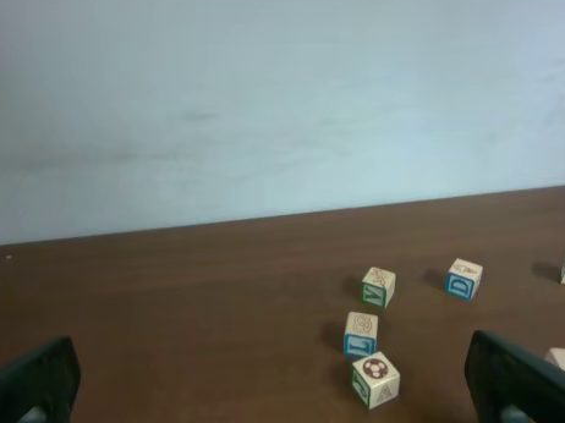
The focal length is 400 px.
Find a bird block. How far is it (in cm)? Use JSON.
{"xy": [376, 373], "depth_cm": 34.1}
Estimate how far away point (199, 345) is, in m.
0.423
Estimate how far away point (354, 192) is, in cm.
64.8
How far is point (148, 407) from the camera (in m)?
0.361
